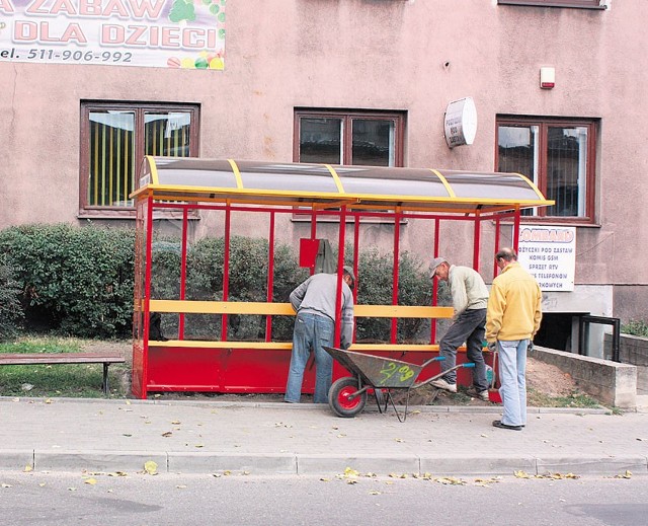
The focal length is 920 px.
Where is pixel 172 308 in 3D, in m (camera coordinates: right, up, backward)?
(-1.64, -0.50, -10.01)

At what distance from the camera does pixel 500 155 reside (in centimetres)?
1573

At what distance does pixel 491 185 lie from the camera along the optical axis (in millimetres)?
10234

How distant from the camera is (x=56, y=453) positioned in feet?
24.0

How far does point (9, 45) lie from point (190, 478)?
931cm

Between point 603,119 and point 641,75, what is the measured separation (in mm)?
1011

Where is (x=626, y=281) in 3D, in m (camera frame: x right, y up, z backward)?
(5.13, -0.31, -15.64)

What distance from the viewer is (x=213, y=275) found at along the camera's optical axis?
1210 centimetres

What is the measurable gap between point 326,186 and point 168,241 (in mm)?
3049

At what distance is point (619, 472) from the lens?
8219 mm

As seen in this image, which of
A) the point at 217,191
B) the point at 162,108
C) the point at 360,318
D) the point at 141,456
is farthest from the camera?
the point at 162,108

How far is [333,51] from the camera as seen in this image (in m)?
14.9

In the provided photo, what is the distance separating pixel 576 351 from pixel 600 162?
3239 millimetres

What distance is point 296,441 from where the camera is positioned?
325 inches

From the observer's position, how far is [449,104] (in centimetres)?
1498

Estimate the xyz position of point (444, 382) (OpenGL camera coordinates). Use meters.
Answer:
(1.38, -1.36, -10.47)

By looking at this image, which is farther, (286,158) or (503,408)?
(286,158)

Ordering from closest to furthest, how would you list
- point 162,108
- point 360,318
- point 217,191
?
point 217,191 < point 360,318 < point 162,108

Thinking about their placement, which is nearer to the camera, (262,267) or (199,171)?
(199,171)

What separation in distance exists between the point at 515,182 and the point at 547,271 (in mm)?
5083

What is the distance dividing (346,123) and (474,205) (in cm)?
457

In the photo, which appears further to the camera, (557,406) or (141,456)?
(557,406)

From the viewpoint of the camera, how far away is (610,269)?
15594 millimetres
